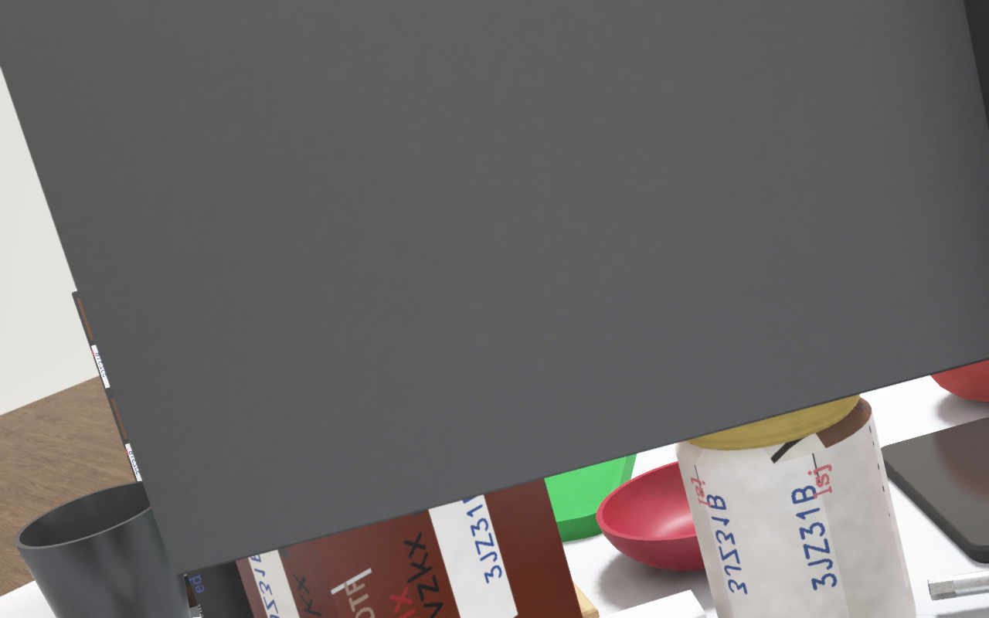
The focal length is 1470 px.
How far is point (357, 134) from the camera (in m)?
0.407
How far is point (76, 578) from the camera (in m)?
0.728
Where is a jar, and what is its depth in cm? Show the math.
Position in the image: (798, 517)
Endpoints: (702, 552), (892, 504)
Apparent size = √((892 − 702)² + (552 − 504)²) = 196 px
Physical size ≈ 7.6 cm
Distance from the camera = focal length × physical size / apparent size = 1470 × 7.6 / 196 = 57.0 cm
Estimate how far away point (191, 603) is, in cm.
82.1
